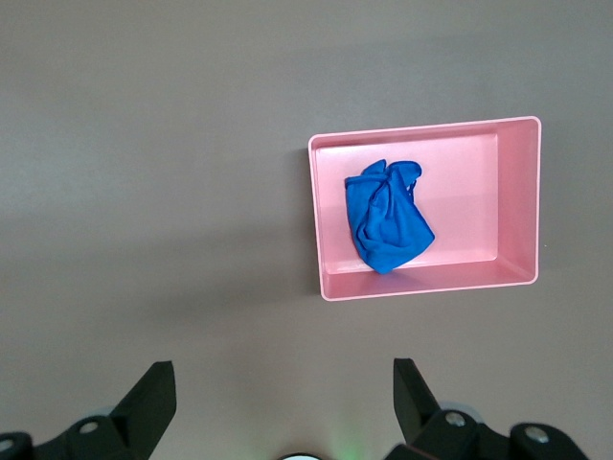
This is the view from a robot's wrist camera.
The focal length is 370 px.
Prompt: Where along the depth axis is the point at (x=326, y=397), counting from the camera? [millimeters] Number only.
Response: 692

Prompt: Which object has the greater depth, the point at (x=28, y=55) or the point at (x=192, y=402)?
Response: point at (x=192, y=402)

Prompt: I want the one farther from the camera, the point at (x=594, y=410) or the point at (x=575, y=122).
Response: point at (x=594, y=410)

Prompt: From the camera's point of view, is the point at (x=237, y=51) more than 300 millimeters away?
Response: Yes.

Prompt: What is the direct line distance between the point at (x=575, y=122) and the point at (x=594, y=410)? [millimeters] Number only.
Response: 536

